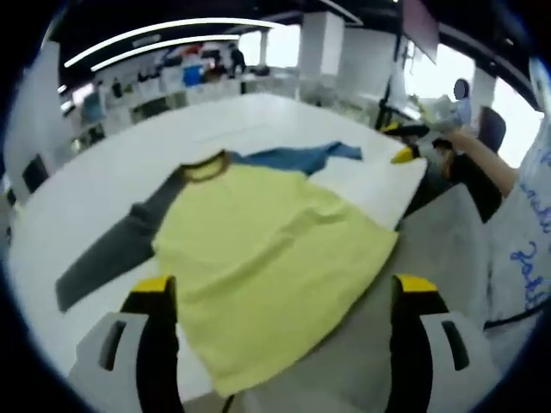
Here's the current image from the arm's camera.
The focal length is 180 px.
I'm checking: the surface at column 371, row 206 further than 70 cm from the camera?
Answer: no
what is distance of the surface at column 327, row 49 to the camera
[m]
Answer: 2.965 m
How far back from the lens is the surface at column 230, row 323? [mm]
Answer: 181 mm
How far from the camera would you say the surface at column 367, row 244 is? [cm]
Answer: 28.3 cm
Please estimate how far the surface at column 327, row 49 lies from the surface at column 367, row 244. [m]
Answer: 4.486 m
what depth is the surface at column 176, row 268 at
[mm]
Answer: 222 mm
